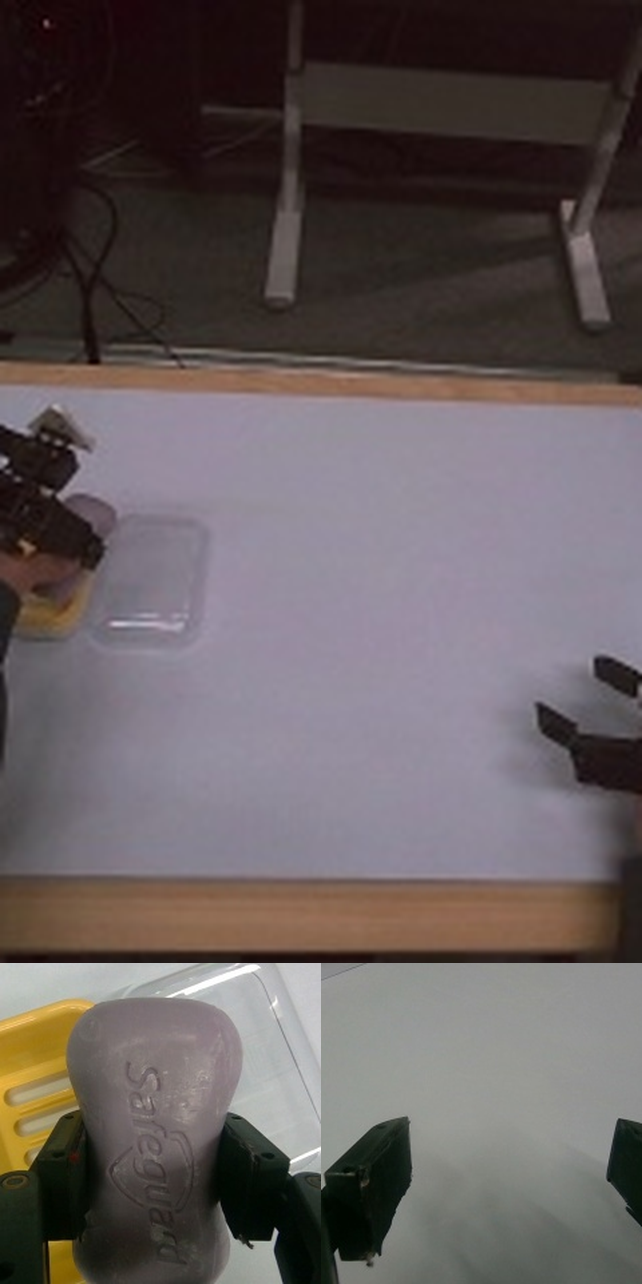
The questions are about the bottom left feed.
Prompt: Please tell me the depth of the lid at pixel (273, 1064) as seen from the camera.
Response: 18.1 cm

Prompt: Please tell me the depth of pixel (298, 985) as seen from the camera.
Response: 18.5 cm

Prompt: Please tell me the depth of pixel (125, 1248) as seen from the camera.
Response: 8.1 cm

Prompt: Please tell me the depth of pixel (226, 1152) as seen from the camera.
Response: 8.6 cm

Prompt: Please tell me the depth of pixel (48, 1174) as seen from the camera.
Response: 6.8 cm

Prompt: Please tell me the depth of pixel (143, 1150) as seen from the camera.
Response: 7.7 cm

